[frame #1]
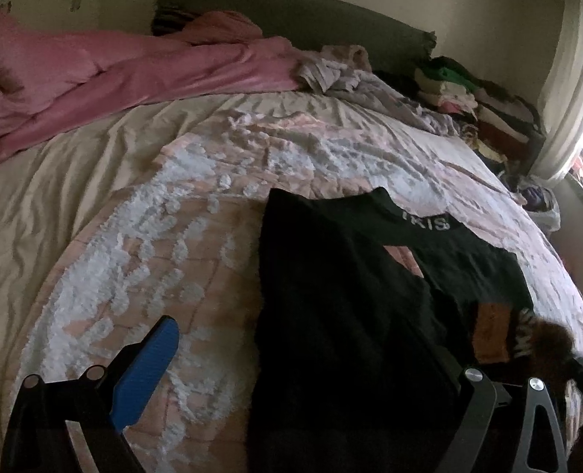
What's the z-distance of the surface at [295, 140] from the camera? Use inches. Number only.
17.4

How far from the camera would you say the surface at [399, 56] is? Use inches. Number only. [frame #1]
59.6

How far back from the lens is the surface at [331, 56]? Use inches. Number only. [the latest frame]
53.4

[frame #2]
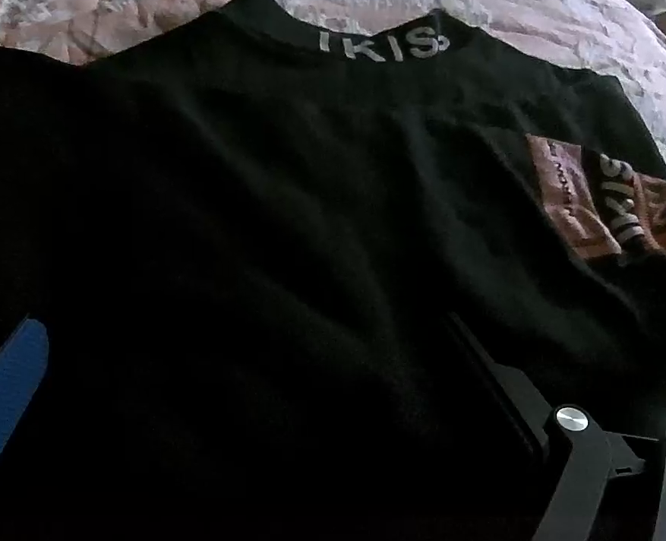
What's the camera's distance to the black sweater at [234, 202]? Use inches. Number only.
5.5

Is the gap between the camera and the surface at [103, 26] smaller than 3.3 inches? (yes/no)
no

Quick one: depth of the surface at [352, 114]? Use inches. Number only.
7.6

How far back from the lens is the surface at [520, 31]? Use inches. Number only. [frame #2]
12.8

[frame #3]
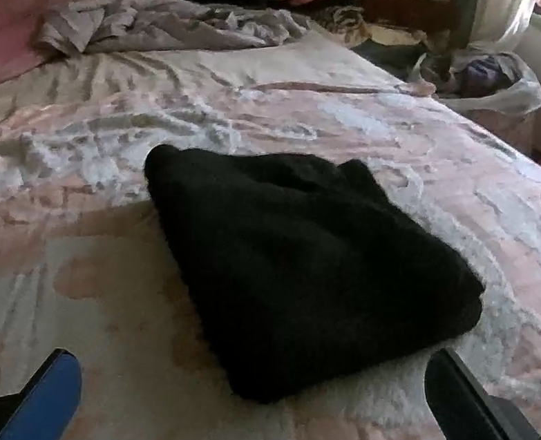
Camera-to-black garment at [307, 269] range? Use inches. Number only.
10.4

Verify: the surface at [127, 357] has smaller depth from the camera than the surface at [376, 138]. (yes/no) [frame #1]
yes

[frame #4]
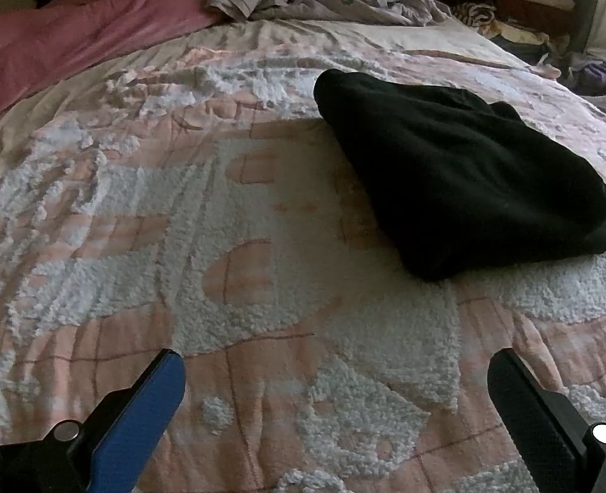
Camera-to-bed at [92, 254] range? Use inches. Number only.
9.6

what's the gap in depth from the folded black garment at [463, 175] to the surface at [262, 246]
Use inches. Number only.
1.3

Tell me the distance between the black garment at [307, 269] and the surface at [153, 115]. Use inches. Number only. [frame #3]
15.6

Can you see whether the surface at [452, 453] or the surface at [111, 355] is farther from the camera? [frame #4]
surface at [111, 355]

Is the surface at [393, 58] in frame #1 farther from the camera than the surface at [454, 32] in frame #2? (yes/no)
yes

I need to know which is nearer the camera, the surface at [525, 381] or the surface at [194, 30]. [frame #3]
surface at [525, 381]

